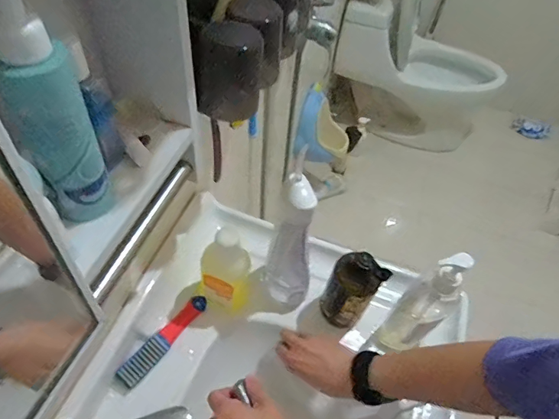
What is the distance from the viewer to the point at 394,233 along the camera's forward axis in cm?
199.1

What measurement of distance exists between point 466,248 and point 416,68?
0.88 m

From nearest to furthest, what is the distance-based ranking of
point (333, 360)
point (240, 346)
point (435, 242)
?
point (333, 360) → point (240, 346) → point (435, 242)

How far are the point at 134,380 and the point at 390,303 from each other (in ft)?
1.26

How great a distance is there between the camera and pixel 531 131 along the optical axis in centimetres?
207.2

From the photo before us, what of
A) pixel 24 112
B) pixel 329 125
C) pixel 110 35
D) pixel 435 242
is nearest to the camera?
pixel 24 112

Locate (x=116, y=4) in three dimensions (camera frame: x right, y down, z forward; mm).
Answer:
(-128, -161, 339)

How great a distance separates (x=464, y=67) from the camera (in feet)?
6.55

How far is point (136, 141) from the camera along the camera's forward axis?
376 mm

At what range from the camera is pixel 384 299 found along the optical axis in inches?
26.54

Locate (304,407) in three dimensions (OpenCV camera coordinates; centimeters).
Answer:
(3.6, 28.3, 61.5)

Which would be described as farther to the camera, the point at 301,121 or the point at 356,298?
the point at 301,121

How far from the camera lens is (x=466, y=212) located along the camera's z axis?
203.9 cm

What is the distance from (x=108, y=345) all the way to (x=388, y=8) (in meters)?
1.55

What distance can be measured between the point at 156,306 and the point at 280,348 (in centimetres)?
18.5

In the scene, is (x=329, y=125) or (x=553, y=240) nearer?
(x=329, y=125)

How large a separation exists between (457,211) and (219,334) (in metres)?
1.70

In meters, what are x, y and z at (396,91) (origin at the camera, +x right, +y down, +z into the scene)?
(0.508, -0.513, 1.870)

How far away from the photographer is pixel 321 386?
1.832 ft

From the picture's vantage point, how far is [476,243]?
2.04 metres

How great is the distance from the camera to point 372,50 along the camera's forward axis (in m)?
1.76

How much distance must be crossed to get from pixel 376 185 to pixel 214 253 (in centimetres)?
149.8

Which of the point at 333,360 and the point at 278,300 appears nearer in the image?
the point at 333,360
